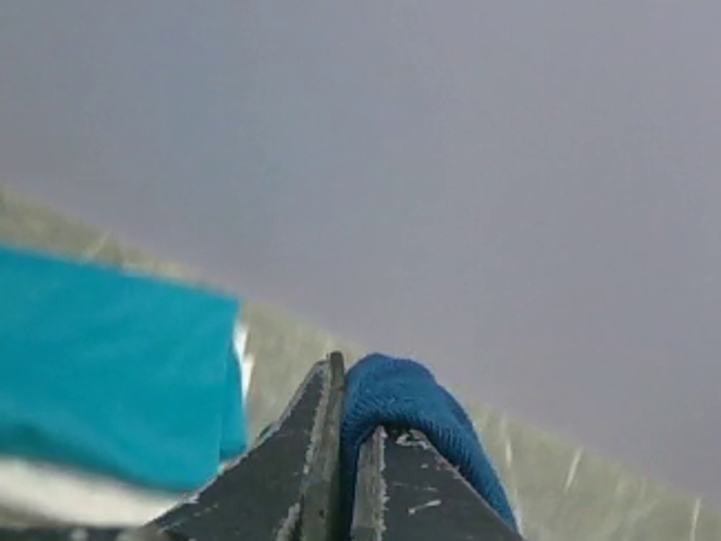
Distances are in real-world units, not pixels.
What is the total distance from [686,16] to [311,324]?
42.7 centimetres

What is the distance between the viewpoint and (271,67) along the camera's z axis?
2.268 ft

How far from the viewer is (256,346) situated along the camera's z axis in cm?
78.4

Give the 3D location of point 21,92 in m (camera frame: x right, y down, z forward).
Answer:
(-0.282, -0.149, 0.736)

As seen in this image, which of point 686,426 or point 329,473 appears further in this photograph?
point 686,426

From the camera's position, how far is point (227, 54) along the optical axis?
690mm

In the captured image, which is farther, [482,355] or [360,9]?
[482,355]

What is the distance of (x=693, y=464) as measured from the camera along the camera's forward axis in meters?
0.880

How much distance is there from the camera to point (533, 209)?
732mm

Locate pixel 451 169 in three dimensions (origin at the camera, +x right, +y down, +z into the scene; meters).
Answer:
(0.076, -0.084, 0.721)

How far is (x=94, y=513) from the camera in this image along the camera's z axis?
0.587 meters

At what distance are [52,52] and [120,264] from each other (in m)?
0.191

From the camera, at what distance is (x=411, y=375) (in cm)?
14.1

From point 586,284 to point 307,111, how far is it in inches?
11.37

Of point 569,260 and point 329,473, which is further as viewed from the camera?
point 569,260

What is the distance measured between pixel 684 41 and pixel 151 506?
50.8cm

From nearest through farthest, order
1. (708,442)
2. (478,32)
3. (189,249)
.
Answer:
1. (478,32)
2. (189,249)
3. (708,442)

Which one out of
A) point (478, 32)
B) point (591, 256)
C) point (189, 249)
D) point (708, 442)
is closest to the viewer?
point (478, 32)

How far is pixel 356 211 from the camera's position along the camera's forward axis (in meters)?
0.758

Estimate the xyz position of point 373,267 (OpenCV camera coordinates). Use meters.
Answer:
(0.013, -0.003, 0.788)

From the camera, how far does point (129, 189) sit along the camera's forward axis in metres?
0.777

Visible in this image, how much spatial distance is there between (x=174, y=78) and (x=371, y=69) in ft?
0.529

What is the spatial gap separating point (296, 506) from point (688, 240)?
70.5cm
